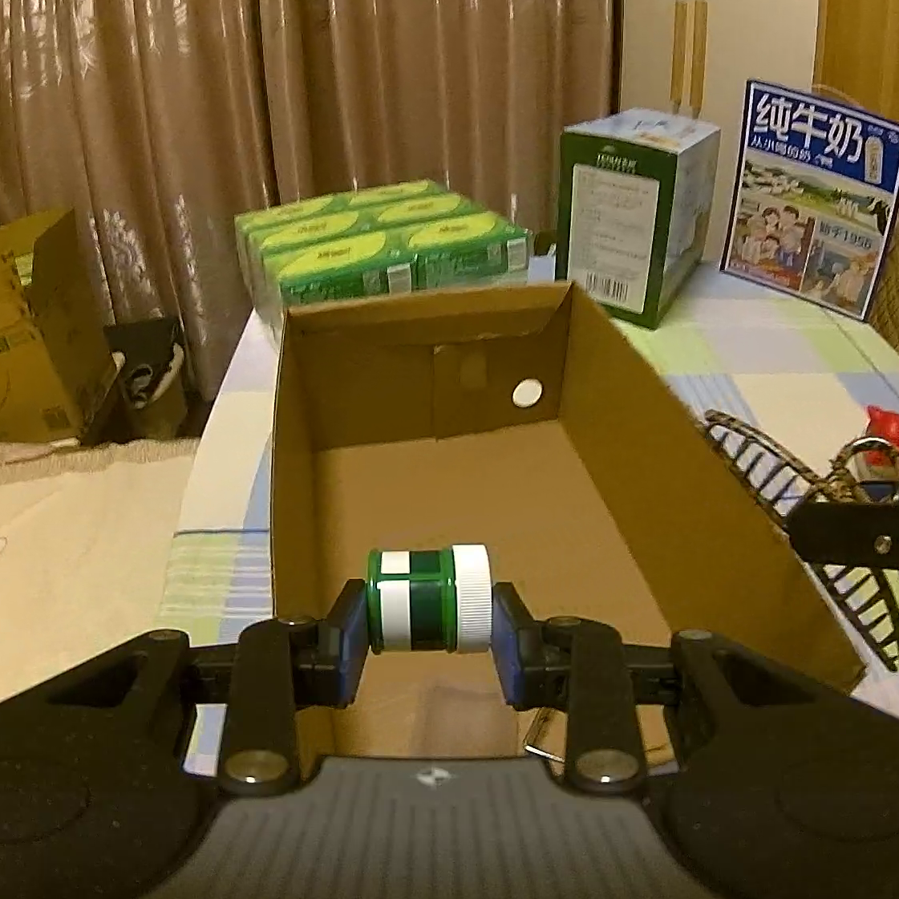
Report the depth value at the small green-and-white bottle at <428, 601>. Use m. 0.134 metres
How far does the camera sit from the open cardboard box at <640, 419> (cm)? 35.1 centimetres
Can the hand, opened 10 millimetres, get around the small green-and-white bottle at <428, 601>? no
